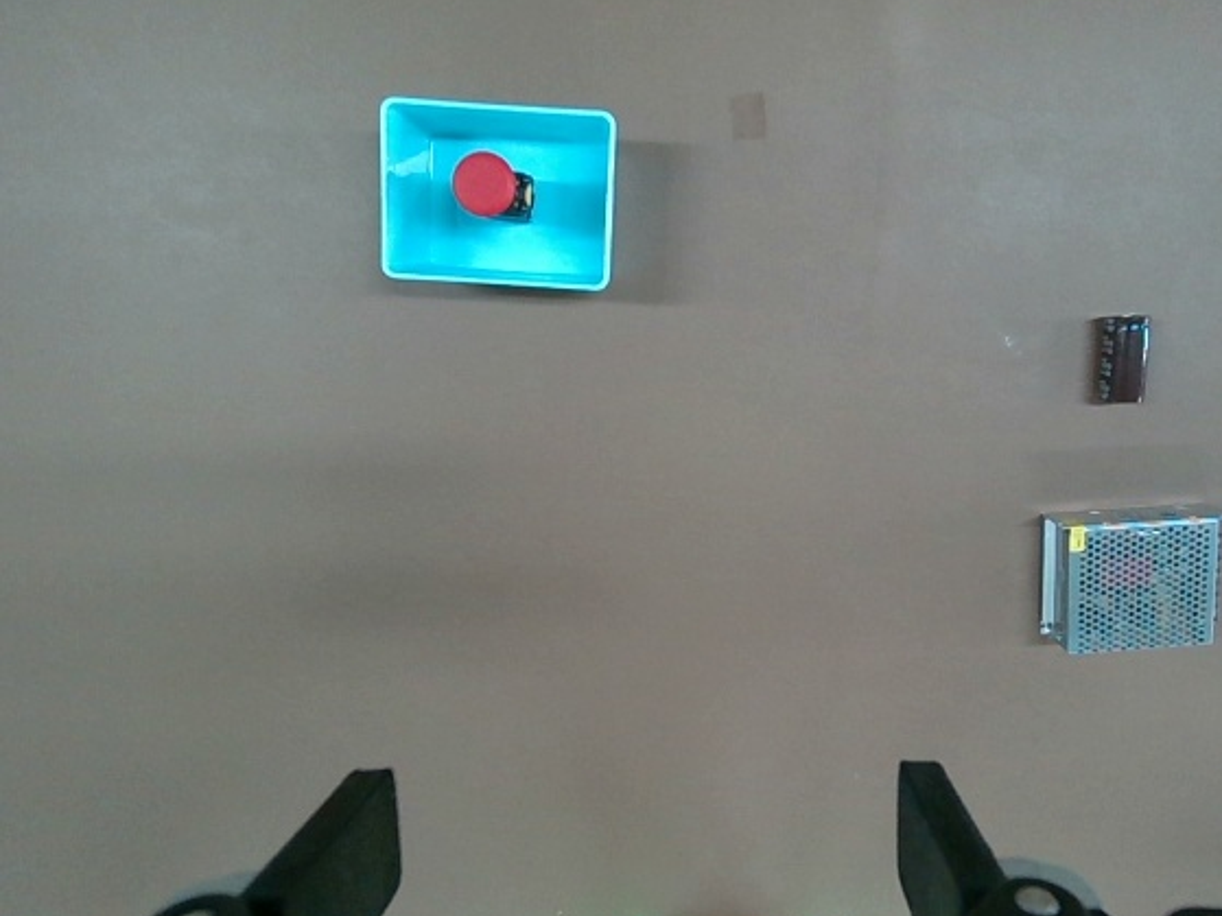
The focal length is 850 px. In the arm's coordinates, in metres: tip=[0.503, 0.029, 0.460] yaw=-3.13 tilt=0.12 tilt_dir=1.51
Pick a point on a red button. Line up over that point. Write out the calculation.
Red button: pixel (484, 180)
Going straight down, the gripper lands at: (697, 418)
Error right in the image ≈ -0.126 m
Error up in the image ≈ 0.161 m
Image right, in the arm's axes = (cos(yaw), sin(yaw)) = (cos(-3.13), sin(-3.13)) = (-1.000, -0.012)
Image up, in the arm's axes = (-sin(yaw), cos(yaw)) = (0.012, -1.000)
Move = error right * image right + error up * image up = -0.126 * (-1.000, -0.012) + 0.161 * (0.012, -1.000) = (0.128, -0.159) m
New position = tip + move = (0.503, 0.029) + (0.128, -0.159) = (0.631, -0.130) m
Length of the move = sqrt(0.128^2 + (-0.159)^2) = 0.204 m
Already lined up (within 0.02 m)? 0.204 >= 0.02, so no
